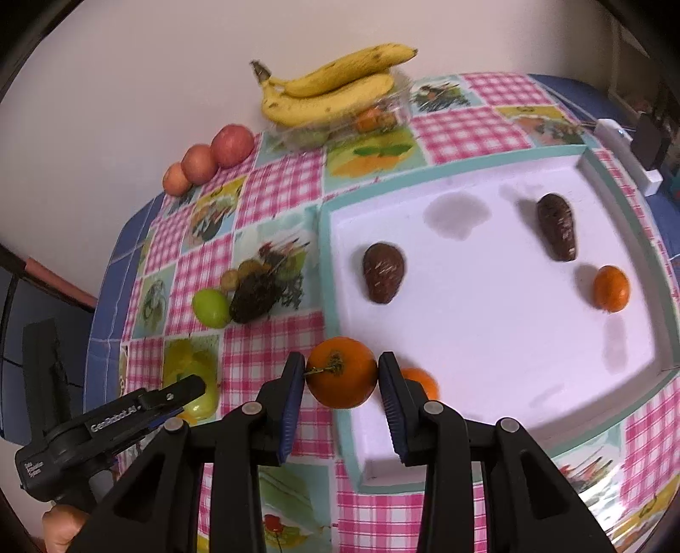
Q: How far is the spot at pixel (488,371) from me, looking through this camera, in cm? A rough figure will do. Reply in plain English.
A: Roughly 15 centimeters from the viewpoint.
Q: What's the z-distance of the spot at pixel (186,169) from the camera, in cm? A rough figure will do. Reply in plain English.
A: About 38 centimeters.
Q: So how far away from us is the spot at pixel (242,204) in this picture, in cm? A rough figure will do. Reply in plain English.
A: I'd estimate 33 centimeters.
